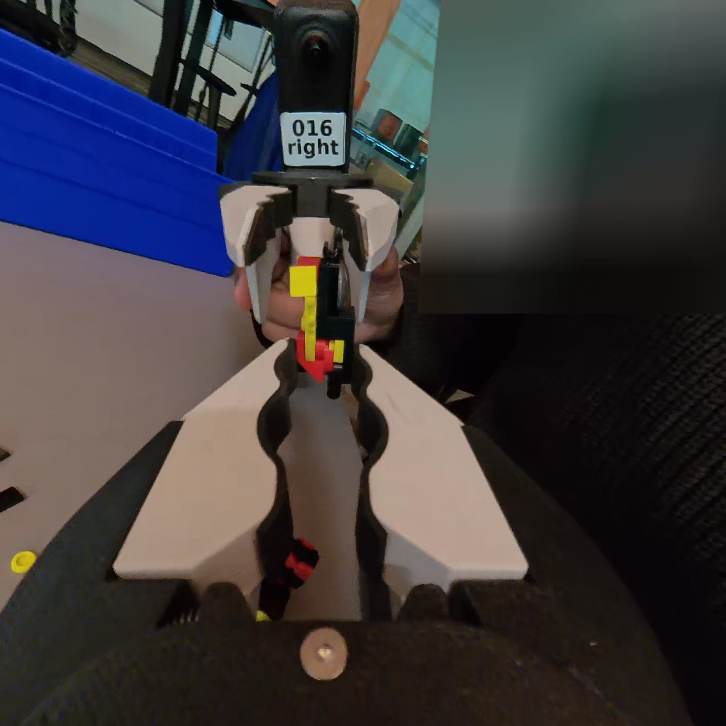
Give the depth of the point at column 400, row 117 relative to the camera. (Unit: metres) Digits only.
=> 5.19
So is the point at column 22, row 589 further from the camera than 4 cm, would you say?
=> yes
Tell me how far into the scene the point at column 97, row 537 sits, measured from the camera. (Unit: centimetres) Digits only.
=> 6
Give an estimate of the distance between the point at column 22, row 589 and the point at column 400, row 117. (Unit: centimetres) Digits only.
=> 601
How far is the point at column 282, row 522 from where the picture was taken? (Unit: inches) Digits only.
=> 3
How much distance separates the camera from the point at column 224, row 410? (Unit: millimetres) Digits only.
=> 96
